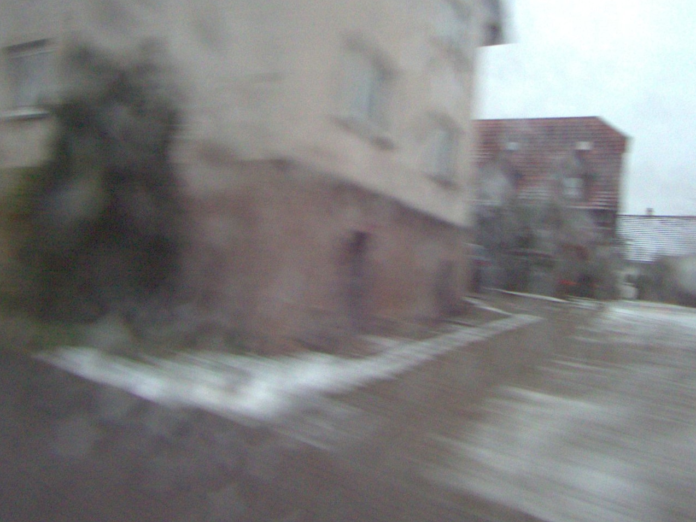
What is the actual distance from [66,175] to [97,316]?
1.50 meters

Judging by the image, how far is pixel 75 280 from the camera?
5.68 metres

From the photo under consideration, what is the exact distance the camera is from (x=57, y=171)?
581cm

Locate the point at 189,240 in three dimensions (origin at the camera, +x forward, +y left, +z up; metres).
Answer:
(6.60, 1.92, 0.24)

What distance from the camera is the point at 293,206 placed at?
23.5 feet

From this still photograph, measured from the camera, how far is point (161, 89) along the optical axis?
19.9 feet

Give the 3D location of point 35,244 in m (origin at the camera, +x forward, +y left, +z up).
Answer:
(5.98, 3.39, 0.18)

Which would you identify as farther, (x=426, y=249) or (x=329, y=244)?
(x=426, y=249)

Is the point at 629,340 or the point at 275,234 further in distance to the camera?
the point at 629,340

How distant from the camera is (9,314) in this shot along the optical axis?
6.32 m

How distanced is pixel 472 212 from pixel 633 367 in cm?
722

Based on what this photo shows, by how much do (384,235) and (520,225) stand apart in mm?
12693

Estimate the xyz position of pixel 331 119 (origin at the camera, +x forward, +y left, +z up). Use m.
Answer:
(8.04, 0.24, 2.04)

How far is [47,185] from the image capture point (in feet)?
19.8

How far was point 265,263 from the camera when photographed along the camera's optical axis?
22.8 ft

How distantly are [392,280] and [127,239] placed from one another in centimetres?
541

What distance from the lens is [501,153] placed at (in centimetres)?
2757

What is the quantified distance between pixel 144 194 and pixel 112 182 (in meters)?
0.34

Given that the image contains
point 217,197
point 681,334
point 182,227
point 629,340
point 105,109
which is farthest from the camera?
point 681,334

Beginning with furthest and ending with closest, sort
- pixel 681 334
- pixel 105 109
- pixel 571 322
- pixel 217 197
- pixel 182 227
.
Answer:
pixel 571 322
pixel 681 334
pixel 217 197
pixel 182 227
pixel 105 109

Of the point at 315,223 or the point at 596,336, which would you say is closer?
the point at 315,223

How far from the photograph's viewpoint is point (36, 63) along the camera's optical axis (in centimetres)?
1034

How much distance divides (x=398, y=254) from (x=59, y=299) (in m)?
6.08
